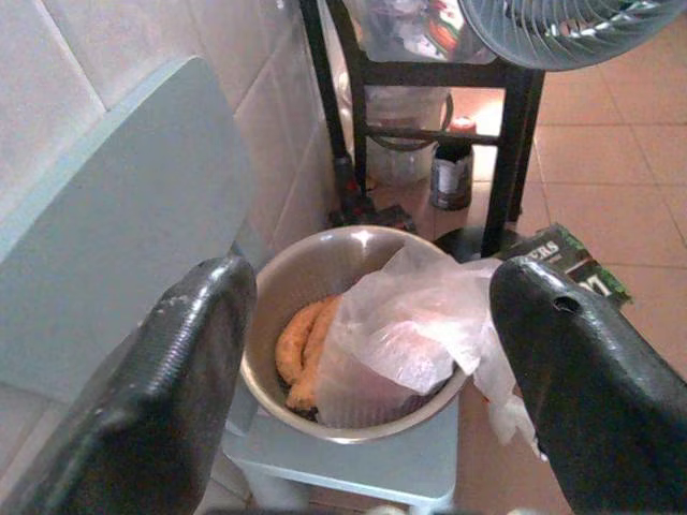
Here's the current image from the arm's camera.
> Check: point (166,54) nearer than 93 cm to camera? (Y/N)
Y
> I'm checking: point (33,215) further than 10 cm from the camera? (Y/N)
Y
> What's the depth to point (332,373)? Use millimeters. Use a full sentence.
The distance between the lens and point (332,373) is 496 mm.
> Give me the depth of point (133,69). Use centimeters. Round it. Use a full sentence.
Relative to the camera, point (133,69) sits at a depth of 39 cm.
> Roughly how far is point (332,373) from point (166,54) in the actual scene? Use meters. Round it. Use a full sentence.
As the crow flies, point (332,373) to point (166,54) is 0.38 m.
